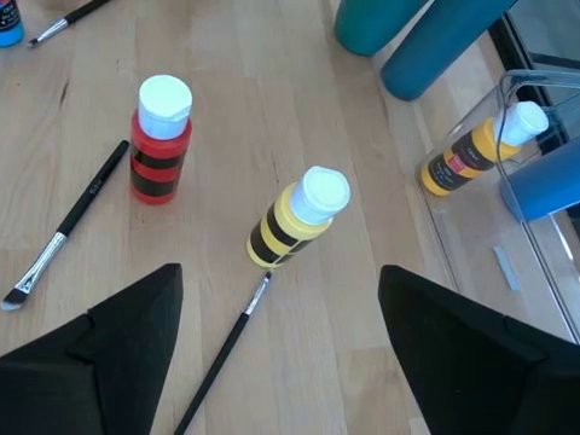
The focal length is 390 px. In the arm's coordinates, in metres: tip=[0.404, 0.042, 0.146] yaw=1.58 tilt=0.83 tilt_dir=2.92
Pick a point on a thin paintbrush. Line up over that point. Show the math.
Thin paintbrush: pixel (15, 300)
Where the gripper would land: (202, 348)
Gap right in the image ≈ -0.113 m
Gap up in the image ≈ 0.022 m
Image right, in the arm's axes = (cos(yaw), sin(yaw)) = (cos(1.58), sin(1.58)) = (-0.009, 1.000)
Image up, in the arm's axes = (-sin(yaw), cos(yaw)) = (-1.000, -0.009)
Move = gap right × image right + gap up × image up = -0.113 × (-0.009, 1.000) + 0.022 × (-1.000, -0.009) = (-0.021, -0.113) m
Goal = tip + move = (0.404, 0.042) + (-0.021, -0.113) = (0.383, -0.071) m
Length of the move = √((-0.021)² + (-0.113)²) = 0.115 m
Already lined up (within 0.02 m)? 0.115 ≥ 0.02, so no
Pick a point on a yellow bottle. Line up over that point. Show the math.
Yellow bottle: pixel (302, 212)
Where the gripper would land: (202, 348)
Gap right in the image ≈ 0.039 m
Gap up in the image ≈ 0.063 m
Image right, in the arm's axes = (cos(yaw), sin(yaw)) = (cos(1.58), sin(1.58)) = (-0.009, 1.000)
Image up, in the arm's axes = (-sin(yaw), cos(yaw)) = (-1.000, -0.009)
Move = gap right × image right + gap up × image up = 0.039 × (-0.009, 1.000) + 0.063 × (-1.000, -0.009) = (-0.063, 0.038) m
Goal = tip + move = (0.404, 0.042) + (-0.063, 0.038) = (0.341, 0.080) m
Length of the move = √((-0.063)² + 0.038²) = 0.074 m
Already lined up (within 0.02 m)? 0.074 ≥ 0.02, so no
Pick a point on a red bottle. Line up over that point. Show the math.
Red bottle: pixel (160, 119)
Where the gripper would land: (202, 348)
Gap right in the image ≈ -0.041 m
Gap up in the image ≈ 0.098 m
Image right, in the arm's axes = (cos(yaw), sin(yaw)) = (cos(1.58), sin(1.58)) = (-0.009, 1.000)
Image up, in the arm's axes = (-sin(yaw), cos(yaw)) = (-1.000, -0.009)
Move = gap right × image right + gap up × image up = -0.041 × (-0.009, 1.000) + 0.098 × (-1.000, -0.009) = (-0.098, -0.042) m
Goal = tip + move = (0.404, 0.042) + (-0.098, -0.042) = (0.306, 0.000) m
Length of the move = √((-0.098)² + (-0.042)²) = 0.107 m
Already lined up (within 0.02 m)? 0.107 ≥ 0.02, so no
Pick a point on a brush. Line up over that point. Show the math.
Brush: pixel (243, 319)
Where the gripper would land: (202, 348)
Gap right in the image ≈ 0.025 m
Gap up in the image ≈ 0.019 m
Image right, in the arm's axes = (cos(yaw), sin(yaw)) = (cos(1.58), sin(1.58)) = (-0.009, 1.000)
Image up, in the arm's axes = (-sin(yaw), cos(yaw)) = (-1.000, -0.009)
Move = gap right × image right + gap up × image up = 0.025 × (-0.009, 1.000) + 0.019 × (-1.000, -0.009) = (-0.019, 0.025) m
Goal = tip + move = (0.404, 0.042) + (-0.019, 0.025) = (0.385, 0.067) m
Length of the move = √((-0.019)² + 0.025²) = 0.031 m
Already lined up (within 0.02 m)? 0.031 ≥ 0.02, so no
